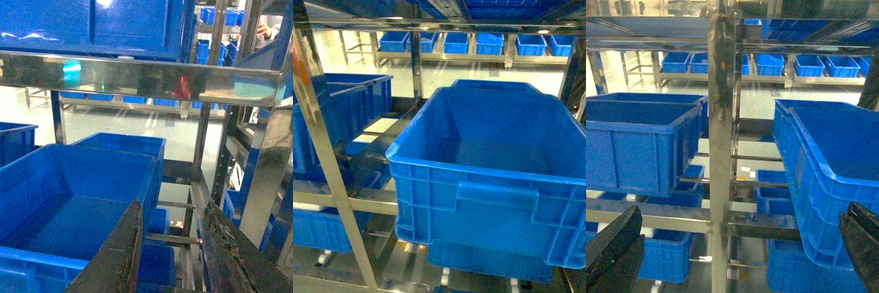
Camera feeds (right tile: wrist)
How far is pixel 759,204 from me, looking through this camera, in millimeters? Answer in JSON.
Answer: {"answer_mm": 1055}
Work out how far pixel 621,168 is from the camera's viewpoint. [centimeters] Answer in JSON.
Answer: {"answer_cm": 53.4}
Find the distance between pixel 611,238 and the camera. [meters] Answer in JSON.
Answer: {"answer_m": 0.074}
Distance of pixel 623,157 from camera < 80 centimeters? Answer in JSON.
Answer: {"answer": true}
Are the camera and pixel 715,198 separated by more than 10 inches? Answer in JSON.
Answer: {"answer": true}
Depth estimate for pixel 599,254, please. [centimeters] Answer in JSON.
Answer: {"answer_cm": 6.8}
